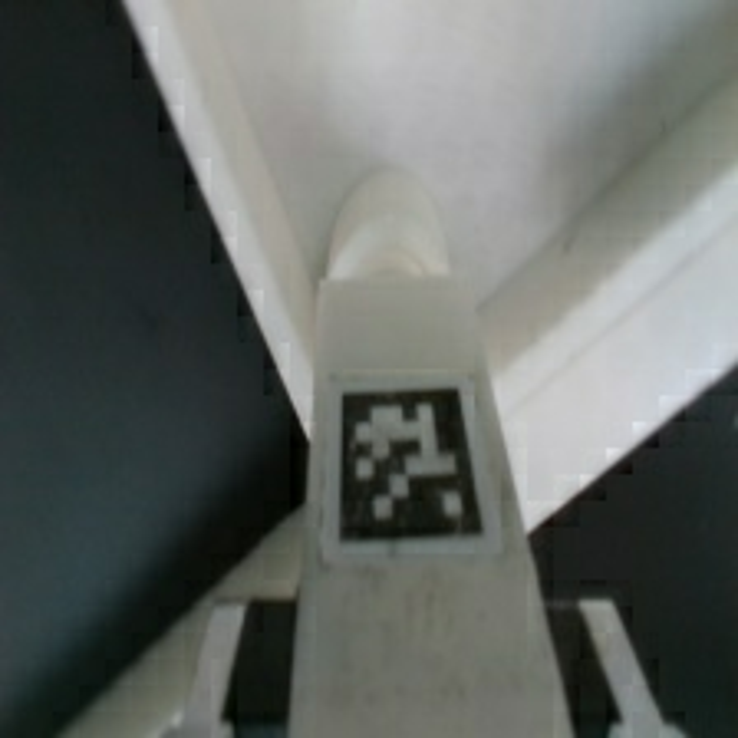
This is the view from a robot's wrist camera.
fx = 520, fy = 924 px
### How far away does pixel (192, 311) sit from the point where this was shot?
about 14.9 cm

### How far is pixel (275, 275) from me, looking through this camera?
about 12.0 cm

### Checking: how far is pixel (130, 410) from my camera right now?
about 15.7 cm

